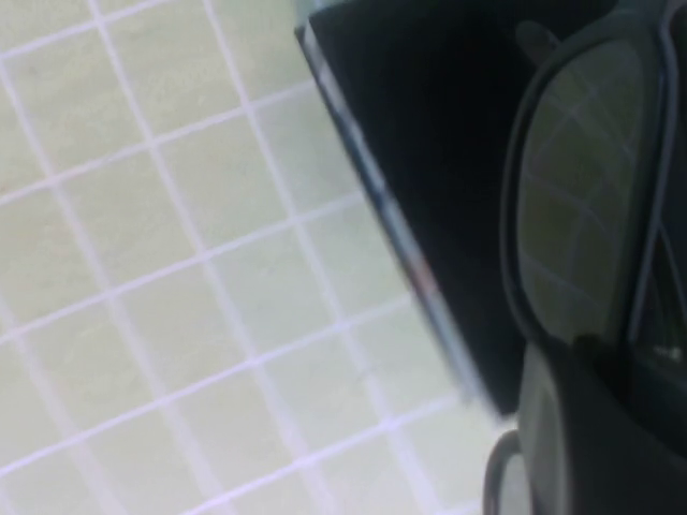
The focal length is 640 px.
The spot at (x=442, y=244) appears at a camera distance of 23 centimetres.
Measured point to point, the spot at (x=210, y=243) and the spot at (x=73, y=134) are 7 centimetres apart.
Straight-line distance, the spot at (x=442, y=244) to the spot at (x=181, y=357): 11 centimetres.
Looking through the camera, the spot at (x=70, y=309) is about 25 centimetres away.
